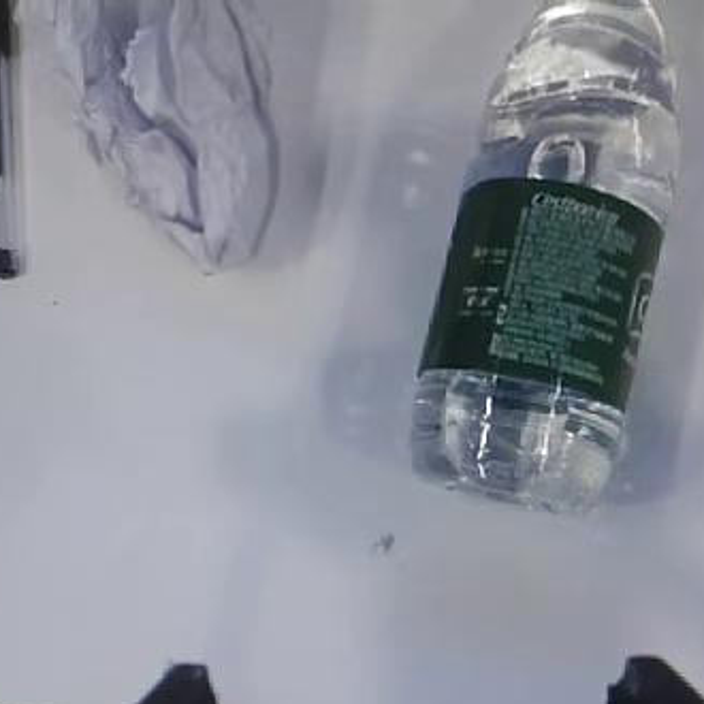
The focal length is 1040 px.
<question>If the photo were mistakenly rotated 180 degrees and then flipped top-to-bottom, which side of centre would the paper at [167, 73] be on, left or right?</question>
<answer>right</answer>
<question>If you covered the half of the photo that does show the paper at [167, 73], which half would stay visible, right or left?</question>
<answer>right</answer>
